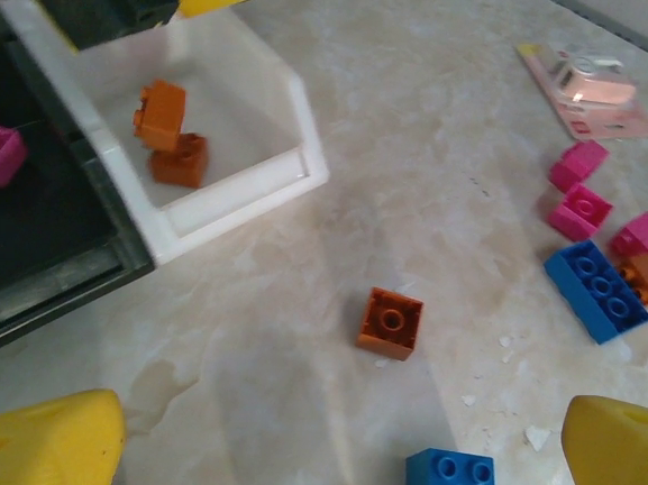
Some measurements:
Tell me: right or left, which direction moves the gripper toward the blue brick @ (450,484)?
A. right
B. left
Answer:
A
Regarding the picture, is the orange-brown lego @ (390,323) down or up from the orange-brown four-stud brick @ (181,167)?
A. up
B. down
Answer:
B
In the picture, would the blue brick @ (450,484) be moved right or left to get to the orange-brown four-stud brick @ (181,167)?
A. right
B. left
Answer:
B
